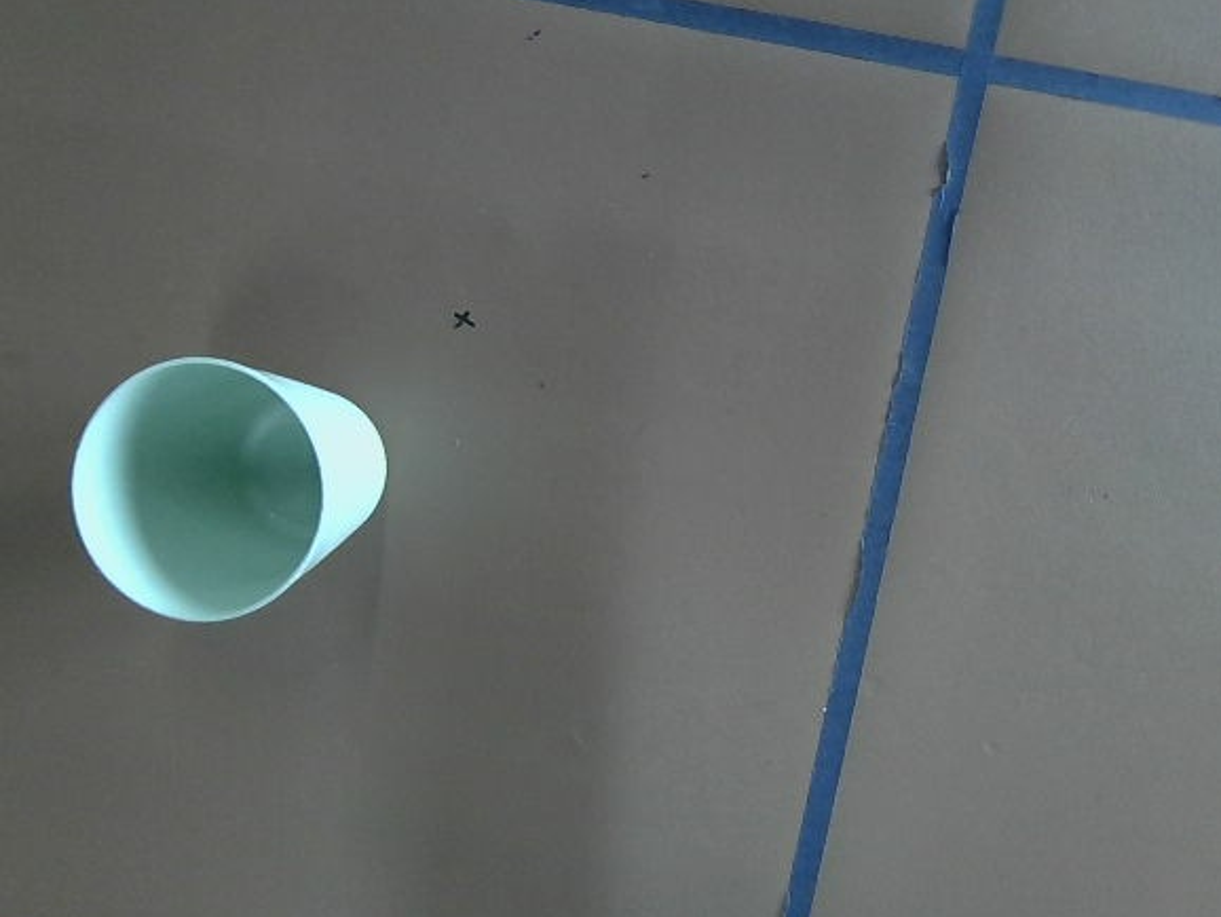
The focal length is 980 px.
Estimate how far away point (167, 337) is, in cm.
36.5
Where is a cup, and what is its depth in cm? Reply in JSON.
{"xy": [222, 476], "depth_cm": 35.3}
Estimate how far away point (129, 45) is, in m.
0.36
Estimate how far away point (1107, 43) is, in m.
0.35
